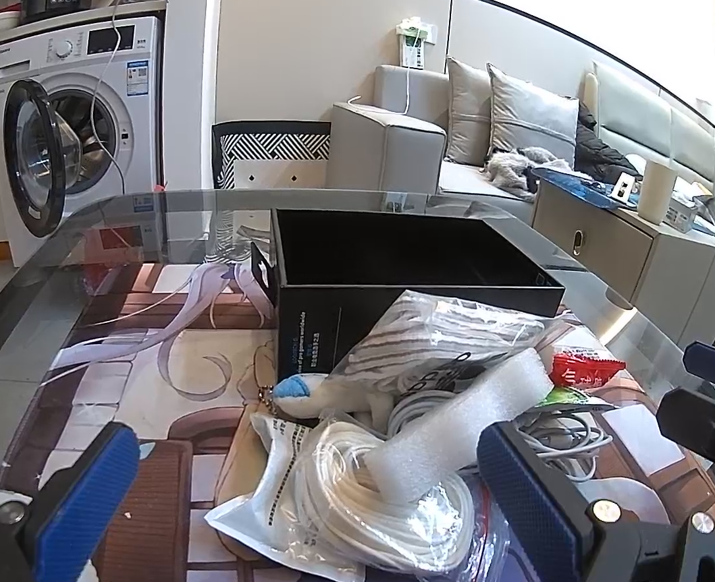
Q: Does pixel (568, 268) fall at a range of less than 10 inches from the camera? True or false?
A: false
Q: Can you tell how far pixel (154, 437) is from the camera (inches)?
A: 7.2 inches
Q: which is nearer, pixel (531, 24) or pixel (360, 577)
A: pixel (360, 577)
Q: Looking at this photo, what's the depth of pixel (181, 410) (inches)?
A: 8.0 inches
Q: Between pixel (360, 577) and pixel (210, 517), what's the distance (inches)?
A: 2.6 inches
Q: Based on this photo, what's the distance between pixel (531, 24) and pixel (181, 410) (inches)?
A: 90.7 inches
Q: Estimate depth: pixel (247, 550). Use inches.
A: 5.5 inches
